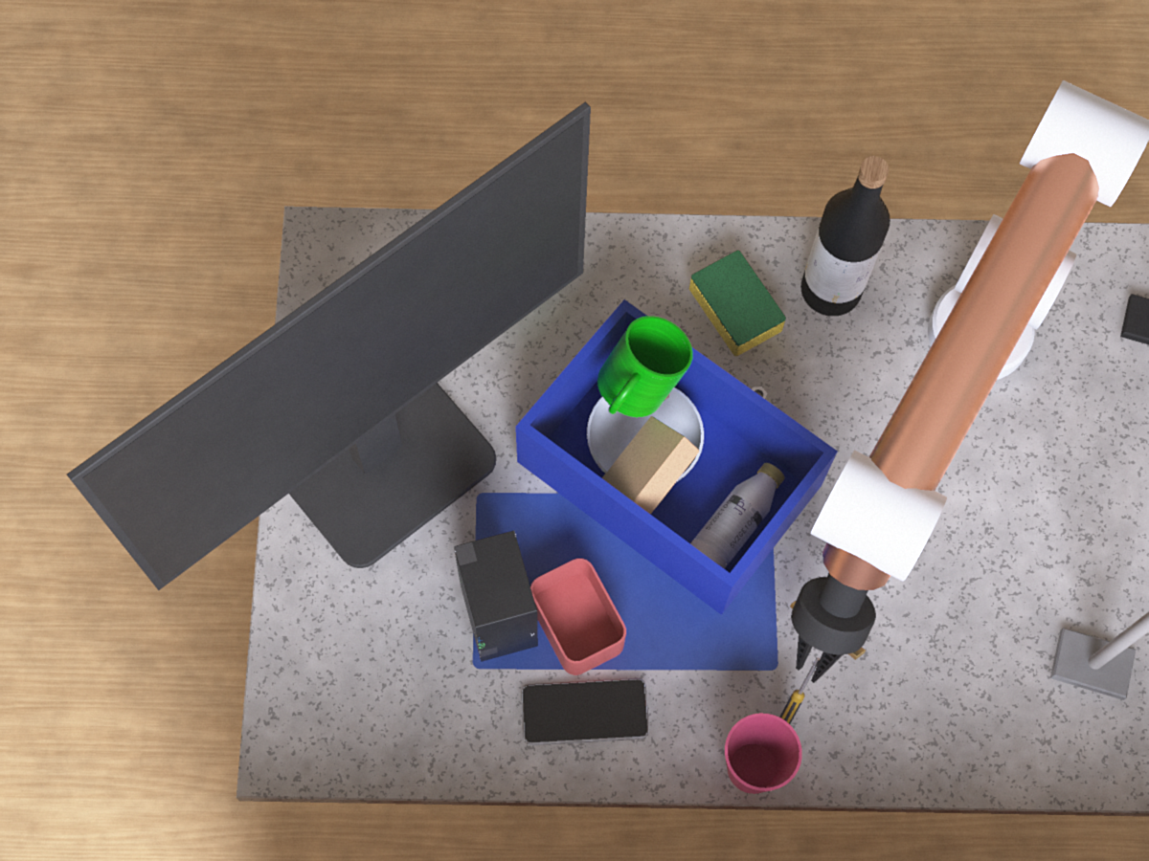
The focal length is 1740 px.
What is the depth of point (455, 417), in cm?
206.1
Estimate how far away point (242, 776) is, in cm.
191.9
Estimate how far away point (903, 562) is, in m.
1.68
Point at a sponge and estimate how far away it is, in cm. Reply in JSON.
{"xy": [736, 302], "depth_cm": 208.7}
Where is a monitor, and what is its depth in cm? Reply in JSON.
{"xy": [355, 381], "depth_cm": 176.6}
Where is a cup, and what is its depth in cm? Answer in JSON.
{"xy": [762, 753], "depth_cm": 193.3}
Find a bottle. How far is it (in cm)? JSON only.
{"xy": [847, 243], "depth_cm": 194.8}
